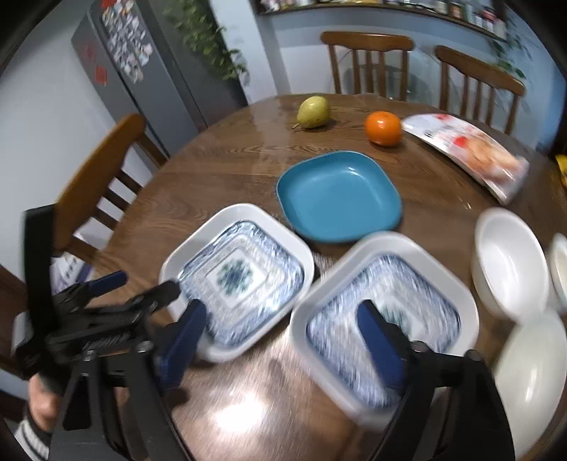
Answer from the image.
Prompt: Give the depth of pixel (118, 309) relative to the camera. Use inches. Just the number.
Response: 4.6

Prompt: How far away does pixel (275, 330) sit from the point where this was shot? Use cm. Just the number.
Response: 19.3

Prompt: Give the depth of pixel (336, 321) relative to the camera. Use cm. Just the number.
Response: 18.1

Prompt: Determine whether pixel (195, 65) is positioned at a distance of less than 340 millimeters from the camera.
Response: No

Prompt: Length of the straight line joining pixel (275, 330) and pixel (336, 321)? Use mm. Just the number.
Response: 57

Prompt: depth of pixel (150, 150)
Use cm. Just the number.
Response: 50.5

